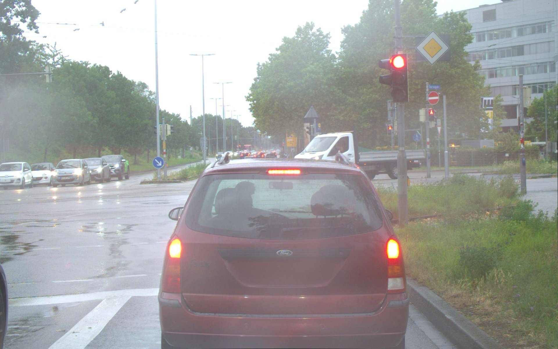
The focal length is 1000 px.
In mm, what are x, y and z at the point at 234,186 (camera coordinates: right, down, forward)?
(-264, 96, 6132)

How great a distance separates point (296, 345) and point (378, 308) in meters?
0.55

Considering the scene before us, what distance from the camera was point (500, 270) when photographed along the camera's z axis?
960 centimetres

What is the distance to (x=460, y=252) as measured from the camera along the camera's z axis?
1197 cm

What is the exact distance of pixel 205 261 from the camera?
6.11 metres

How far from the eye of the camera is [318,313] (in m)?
6.07

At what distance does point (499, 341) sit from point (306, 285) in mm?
2154

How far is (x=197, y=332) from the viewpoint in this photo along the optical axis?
6.02 meters

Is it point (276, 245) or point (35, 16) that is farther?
point (35, 16)

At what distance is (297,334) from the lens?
236 inches

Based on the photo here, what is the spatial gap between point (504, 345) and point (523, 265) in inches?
134

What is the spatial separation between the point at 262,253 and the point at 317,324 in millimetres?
543

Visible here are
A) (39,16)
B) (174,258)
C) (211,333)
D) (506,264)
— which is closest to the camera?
(211,333)

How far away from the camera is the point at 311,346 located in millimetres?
5992

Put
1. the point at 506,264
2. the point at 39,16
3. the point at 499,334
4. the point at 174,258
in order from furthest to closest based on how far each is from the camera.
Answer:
the point at 39,16 > the point at 506,264 > the point at 499,334 > the point at 174,258

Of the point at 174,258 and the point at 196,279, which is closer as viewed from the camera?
the point at 196,279

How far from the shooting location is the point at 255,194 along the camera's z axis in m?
6.18

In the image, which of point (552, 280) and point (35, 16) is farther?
point (35, 16)

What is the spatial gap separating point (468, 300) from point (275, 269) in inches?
143

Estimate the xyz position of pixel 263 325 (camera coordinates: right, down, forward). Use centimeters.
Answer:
(-9, 92, 603)

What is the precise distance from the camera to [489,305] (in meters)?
8.96

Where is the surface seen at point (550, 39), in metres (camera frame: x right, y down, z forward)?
(1.94, -0.92, 7.06)

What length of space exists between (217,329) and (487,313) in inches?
139
